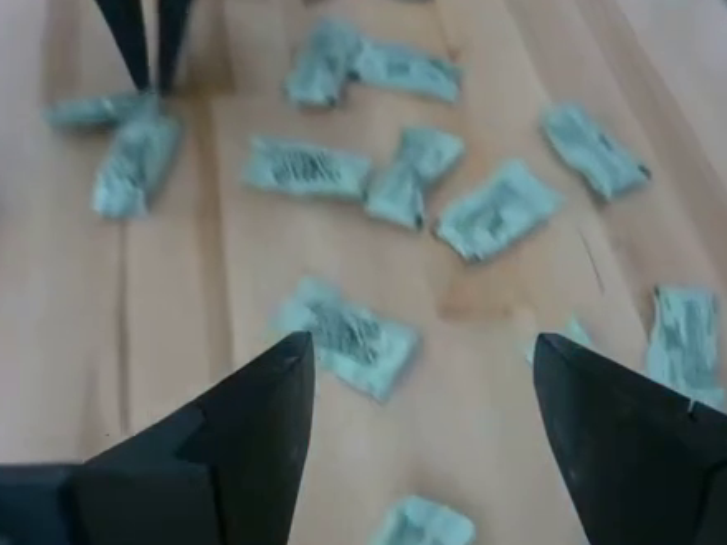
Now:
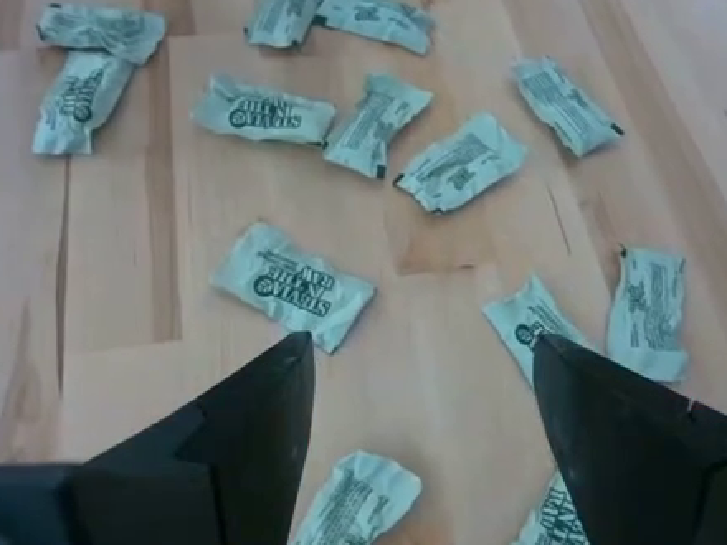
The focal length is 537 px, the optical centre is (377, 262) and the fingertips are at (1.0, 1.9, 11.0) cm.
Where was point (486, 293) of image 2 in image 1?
[526, 337]
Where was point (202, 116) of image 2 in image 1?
[247, 174]
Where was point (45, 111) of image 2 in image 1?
[102, 176]
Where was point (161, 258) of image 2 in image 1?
[215, 313]
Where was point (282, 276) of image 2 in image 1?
[330, 327]
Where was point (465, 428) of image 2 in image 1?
[511, 471]
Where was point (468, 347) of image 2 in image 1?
[511, 391]
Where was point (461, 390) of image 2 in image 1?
[506, 434]
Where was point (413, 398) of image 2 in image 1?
[461, 443]
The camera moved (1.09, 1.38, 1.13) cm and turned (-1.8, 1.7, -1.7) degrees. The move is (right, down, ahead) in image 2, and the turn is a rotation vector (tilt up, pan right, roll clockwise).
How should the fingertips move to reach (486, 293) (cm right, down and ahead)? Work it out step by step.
In image 1: (526, 337)
Lens distortion: small
With the camera's turn undone = (526, 337) rotated by (1.8, -1.7, 1.7) degrees = (506, 323)
Shift in y = 323 - 293 = 30 px
Pixels from centre = 323 - 262 = 61 px
Depth = (focal length * move down - pixels from centre * move ahead) / shift = (537 * 1.38 - 61 * 1.13) / 30 = (741.06 - 68.93) / 30 = 672.13 / 30 = 22.4 cm
Right of the camera = (x - centre x) * depth / focal length = (486 - 377) * 22.4 / 537 = 4.5 cm
Down from the camera = (y - centre y) * depth / focal length = (293 - 262) * 22.4 / 537 = 1.3 cm
Offset = (right, down, depth) - fingertips = (4.5, 1.3, 22.4) - (1.0, 1.9, 11.0) = (3.5, -0.6, 11.4) cm
Between the fingers? no
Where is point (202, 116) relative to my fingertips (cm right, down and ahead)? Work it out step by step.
In image 1: (247, 174)
Lens distortion: small
With the camera's turn undone = (247, 174) rotated by (1.8, -1.7, 1.7) degrees = (232, 152)
Shift in y = 152 - 116 = 36 px
Pixels from centre = 152 - 262 = -110 px
Depth = (focal length * move down - pixels from centre * move ahead) / shift = (537 * 1.38 - (-110) * 1.13) / 36 = (741.06 - (-124.3)) / 36 = 865.36 / 36 = 24.0 cm
Right of the camera = (x - centre x) * depth / focal length = (202 - 377) * 24.0 / 537 = -7.8 cm
Down from the camera = (y - centre y) * depth / focal length = (116 - 262) * 24.0 / 537 = -6.5 cm
Offset = (right, down, depth) - fingertips = (-7.8, -6.5, 24.0) - (1.0, 1.9, 11.0) = (-8.8, -8.4, 13.0) cm
Between the fingers? no
